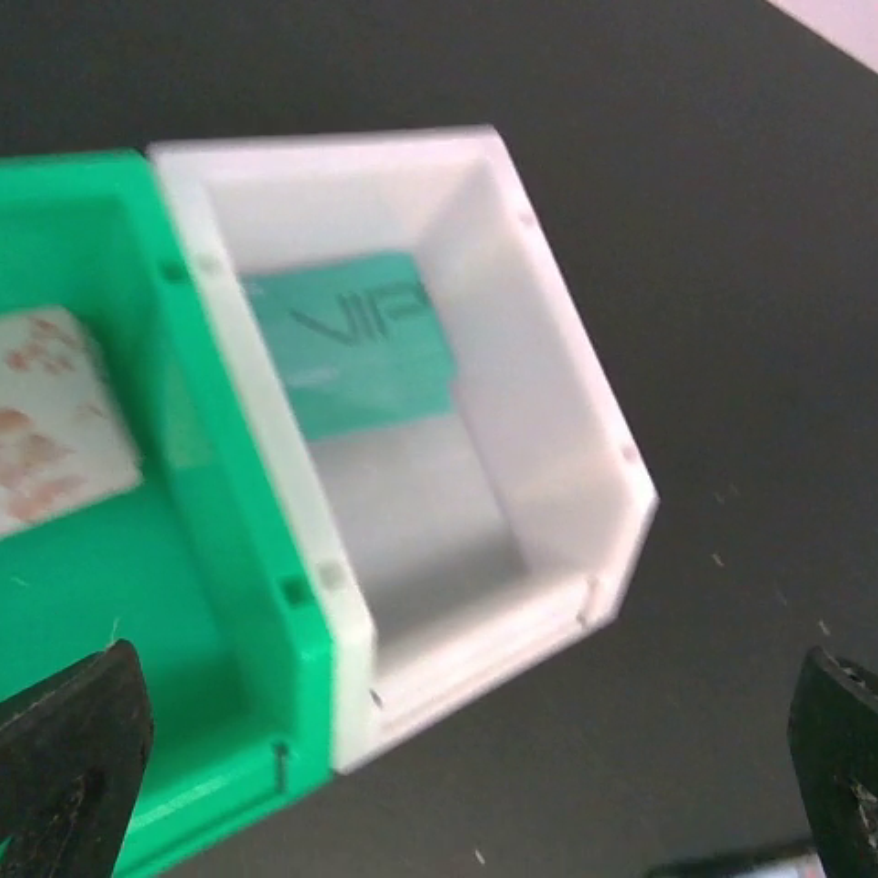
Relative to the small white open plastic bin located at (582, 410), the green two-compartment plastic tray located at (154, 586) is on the left in the image.
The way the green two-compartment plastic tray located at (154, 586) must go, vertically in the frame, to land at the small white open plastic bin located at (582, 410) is up.
